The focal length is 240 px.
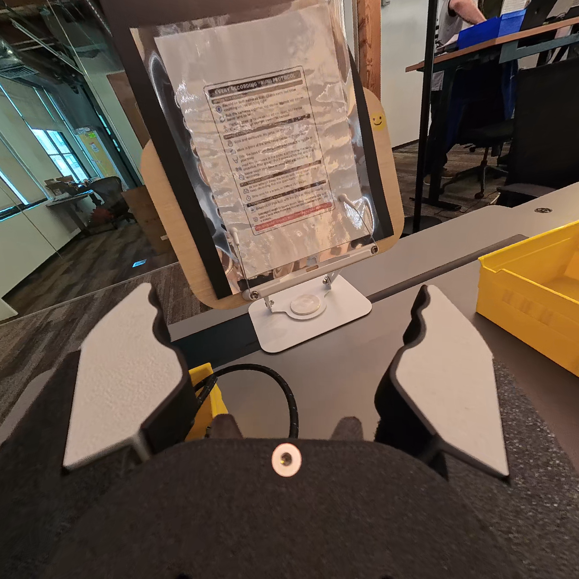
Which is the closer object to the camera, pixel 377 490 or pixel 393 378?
pixel 377 490

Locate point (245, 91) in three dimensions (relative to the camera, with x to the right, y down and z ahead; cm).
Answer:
(-5.4, -24.0, 29.5)

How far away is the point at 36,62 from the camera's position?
423.2cm

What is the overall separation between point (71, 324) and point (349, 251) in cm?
268.7

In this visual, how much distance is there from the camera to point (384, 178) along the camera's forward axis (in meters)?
0.368

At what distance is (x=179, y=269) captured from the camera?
2552mm

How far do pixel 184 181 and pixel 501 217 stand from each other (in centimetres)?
75.9

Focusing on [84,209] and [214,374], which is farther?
[84,209]

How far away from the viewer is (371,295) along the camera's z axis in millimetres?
498

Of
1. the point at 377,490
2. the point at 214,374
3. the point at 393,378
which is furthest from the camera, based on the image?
the point at 214,374

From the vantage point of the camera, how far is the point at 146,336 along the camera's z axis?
3.28 inches

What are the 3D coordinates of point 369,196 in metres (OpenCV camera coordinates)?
(0.120, -0.140, 0.366)

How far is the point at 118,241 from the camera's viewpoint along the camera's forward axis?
156.62 inches

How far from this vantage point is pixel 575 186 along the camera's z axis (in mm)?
739

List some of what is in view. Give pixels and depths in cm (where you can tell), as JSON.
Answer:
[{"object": "dark table", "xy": [329, 376], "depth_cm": 36.9}, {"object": "clear sleeve", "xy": [276, 163]}, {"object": "small yellow bin", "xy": [207, 404]}, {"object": "black braided cable", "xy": [286, 387]}]

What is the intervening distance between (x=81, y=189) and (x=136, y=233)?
5.597 feet

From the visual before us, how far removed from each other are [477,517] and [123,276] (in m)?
3.303

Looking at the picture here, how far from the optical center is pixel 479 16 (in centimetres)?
179.0
